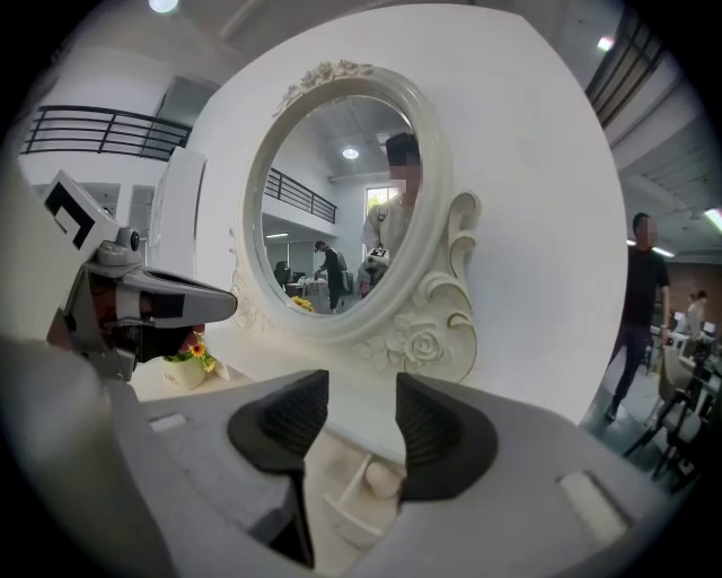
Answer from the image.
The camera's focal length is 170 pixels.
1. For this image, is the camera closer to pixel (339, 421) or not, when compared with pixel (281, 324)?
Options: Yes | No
Yes
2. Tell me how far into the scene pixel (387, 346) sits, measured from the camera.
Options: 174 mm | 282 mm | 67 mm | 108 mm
282 mm
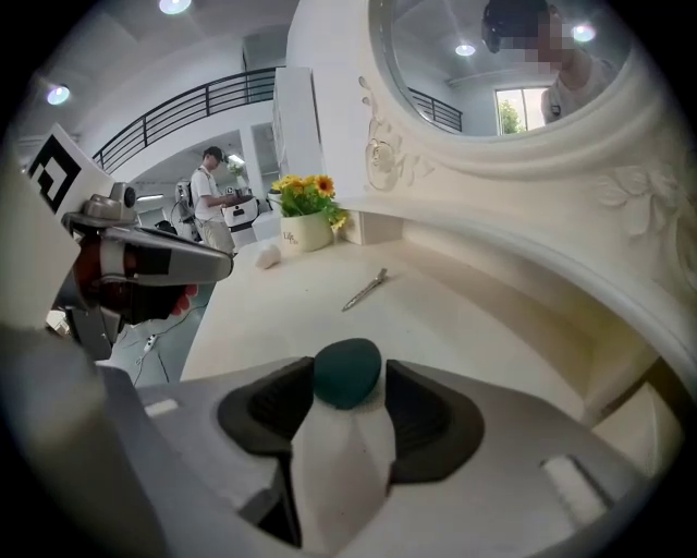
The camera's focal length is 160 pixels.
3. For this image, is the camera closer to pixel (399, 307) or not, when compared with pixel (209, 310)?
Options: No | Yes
Yes
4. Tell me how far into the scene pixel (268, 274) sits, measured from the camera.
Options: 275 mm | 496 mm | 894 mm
275 mm
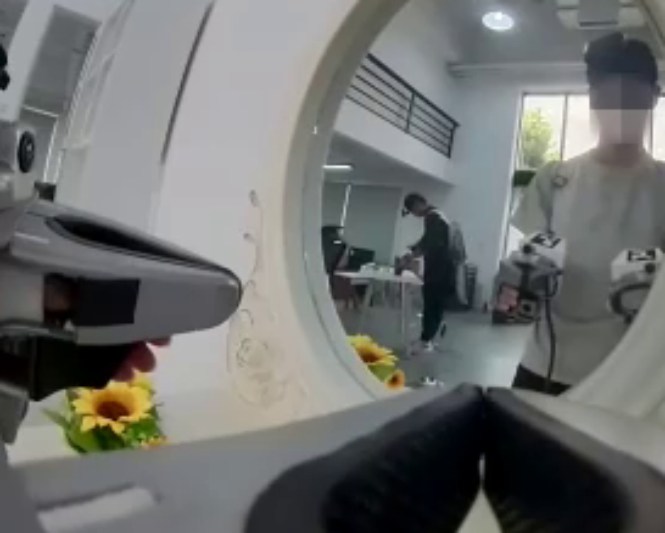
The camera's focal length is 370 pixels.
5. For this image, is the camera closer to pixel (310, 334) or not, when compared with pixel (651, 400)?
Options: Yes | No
No
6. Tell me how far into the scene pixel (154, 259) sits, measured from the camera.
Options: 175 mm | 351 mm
175 mm
